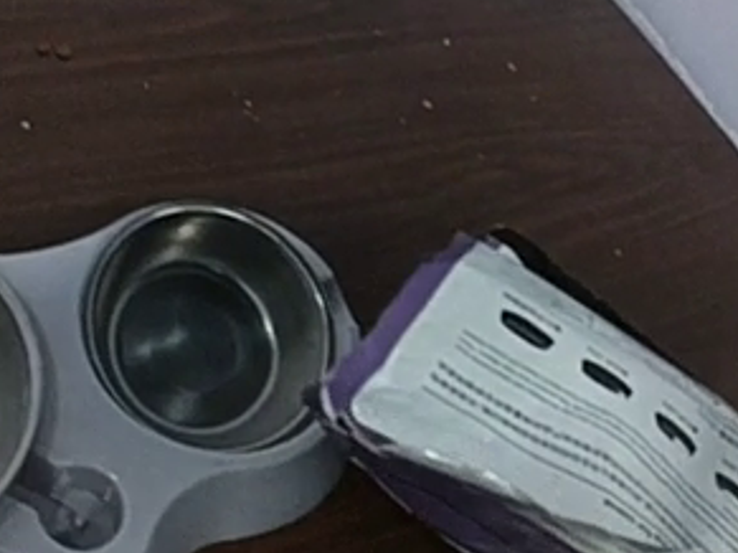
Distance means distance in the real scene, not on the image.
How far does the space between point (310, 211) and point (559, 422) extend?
0.300 m

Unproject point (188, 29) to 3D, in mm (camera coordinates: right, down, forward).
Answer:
(-125, -163, 554)

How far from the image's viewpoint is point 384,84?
23.50 inches

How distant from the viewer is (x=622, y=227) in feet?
1.992

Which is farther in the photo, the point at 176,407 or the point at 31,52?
the point at 31,52

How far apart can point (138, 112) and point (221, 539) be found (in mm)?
257

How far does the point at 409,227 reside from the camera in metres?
0.525

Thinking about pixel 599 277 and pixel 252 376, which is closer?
pixel 252 376

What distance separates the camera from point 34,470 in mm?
306

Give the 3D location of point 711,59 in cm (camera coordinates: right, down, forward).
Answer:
(34.9, -22.7, 81.0)

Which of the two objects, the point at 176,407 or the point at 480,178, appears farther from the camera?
the point at 480,178

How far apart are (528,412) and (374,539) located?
0.198 metres

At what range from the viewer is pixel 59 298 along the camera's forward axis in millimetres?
349

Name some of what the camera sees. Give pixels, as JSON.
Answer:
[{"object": "bag", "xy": [632, 475]}]

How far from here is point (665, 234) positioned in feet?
2.043

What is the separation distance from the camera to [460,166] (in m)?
0.577

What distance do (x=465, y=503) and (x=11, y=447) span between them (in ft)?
0.605

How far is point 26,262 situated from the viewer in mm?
352
